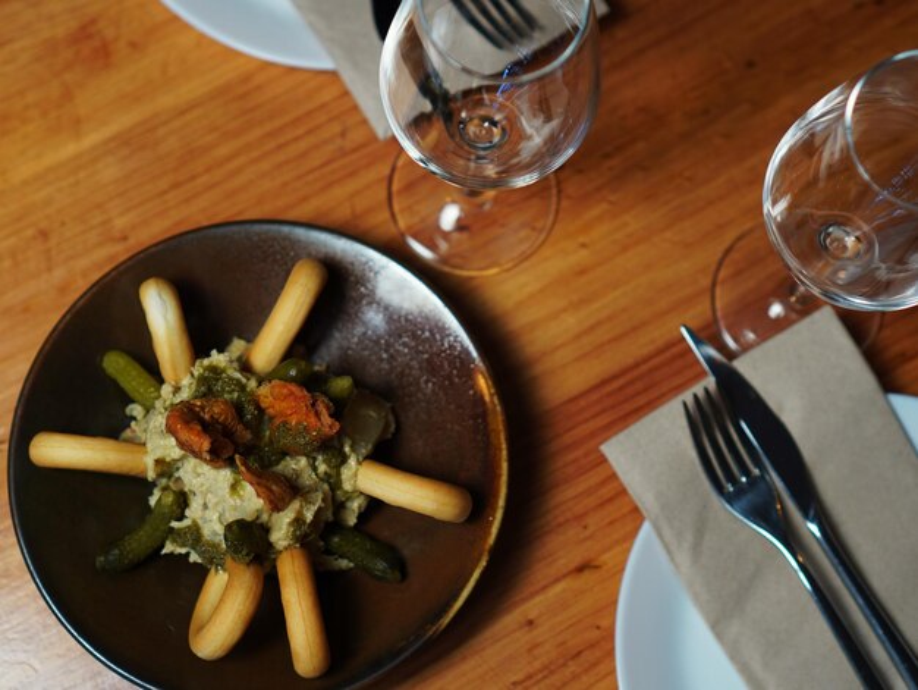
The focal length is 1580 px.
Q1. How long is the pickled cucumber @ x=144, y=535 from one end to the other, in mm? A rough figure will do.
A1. Around 47 mm

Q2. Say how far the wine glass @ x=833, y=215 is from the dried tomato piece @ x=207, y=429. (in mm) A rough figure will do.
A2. Around 287 mm

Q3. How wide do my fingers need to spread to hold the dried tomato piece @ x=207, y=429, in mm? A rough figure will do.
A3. Around 26 mm

